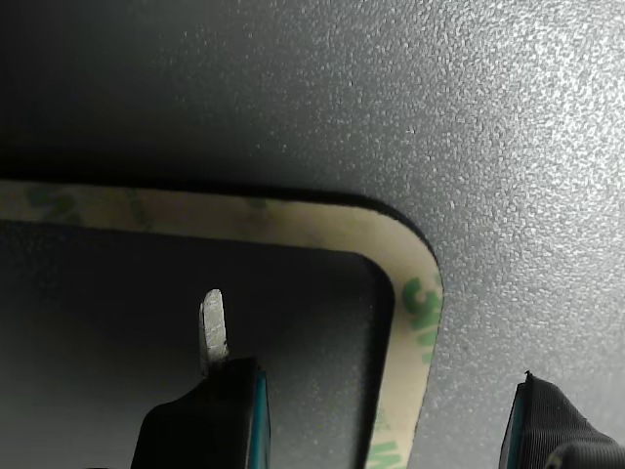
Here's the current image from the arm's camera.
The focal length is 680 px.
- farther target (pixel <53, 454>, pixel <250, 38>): pixel <53, 454>
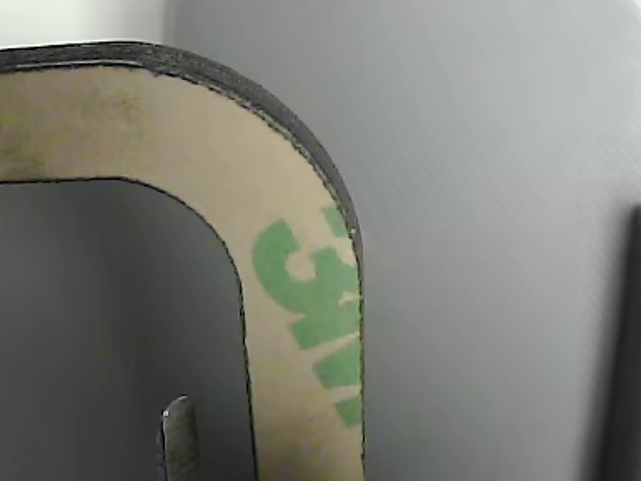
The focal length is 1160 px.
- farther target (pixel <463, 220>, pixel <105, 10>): pixel <105, 10>
